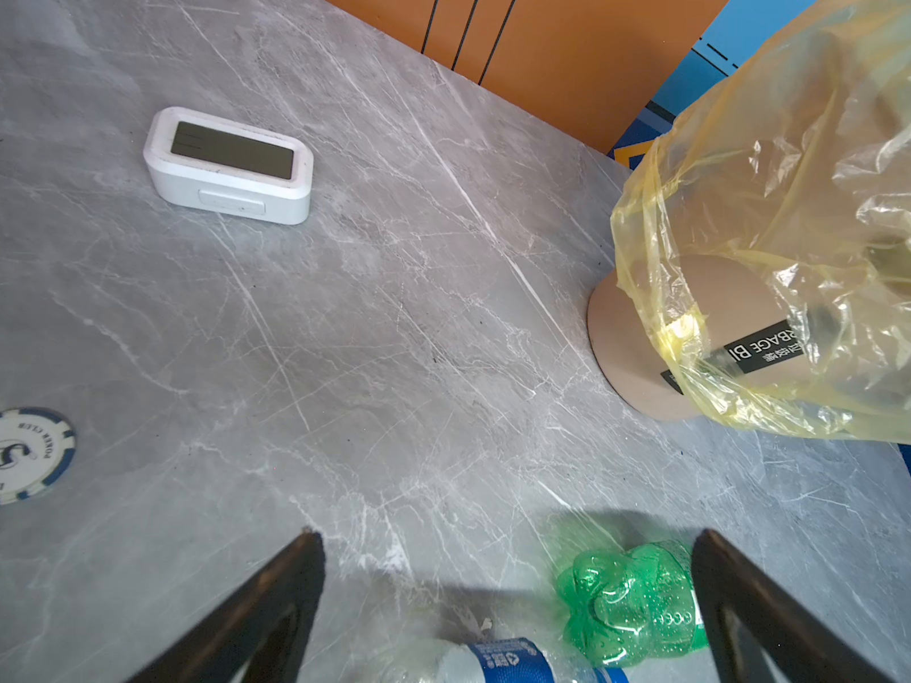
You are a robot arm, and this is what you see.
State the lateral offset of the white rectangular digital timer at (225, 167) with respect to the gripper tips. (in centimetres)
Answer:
Left by 17.9 centimetres
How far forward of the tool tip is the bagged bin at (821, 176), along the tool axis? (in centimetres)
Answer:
About 12.5 centimetres
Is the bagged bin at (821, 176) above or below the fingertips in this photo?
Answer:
Above
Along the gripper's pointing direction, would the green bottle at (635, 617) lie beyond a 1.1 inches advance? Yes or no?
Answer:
Yes
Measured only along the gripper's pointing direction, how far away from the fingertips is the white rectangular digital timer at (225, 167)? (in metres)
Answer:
About 0.205 metres
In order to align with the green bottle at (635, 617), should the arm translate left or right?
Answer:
Right
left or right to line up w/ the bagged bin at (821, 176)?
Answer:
Right
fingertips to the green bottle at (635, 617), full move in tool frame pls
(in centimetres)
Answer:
Right by 7.4 centimetres, then down by 15.0 centimetres, then forward by 6.8 centimetres
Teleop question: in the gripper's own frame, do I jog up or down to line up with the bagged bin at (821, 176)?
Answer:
Up
